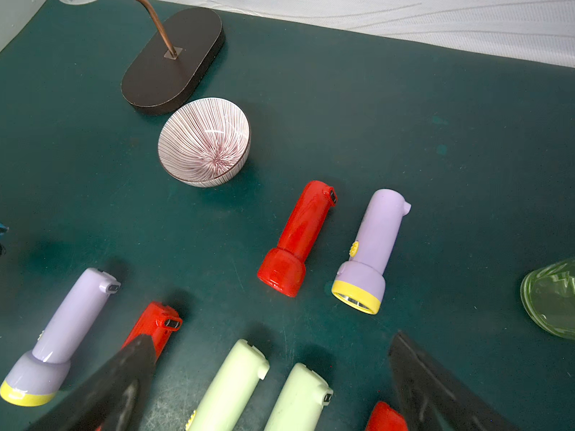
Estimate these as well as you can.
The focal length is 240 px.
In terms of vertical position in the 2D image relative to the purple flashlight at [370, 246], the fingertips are further down.
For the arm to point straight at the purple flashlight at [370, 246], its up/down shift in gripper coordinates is 54 mm down.
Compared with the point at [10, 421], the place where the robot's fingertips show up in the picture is higher.
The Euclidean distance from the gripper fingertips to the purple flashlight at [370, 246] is 187 mm.
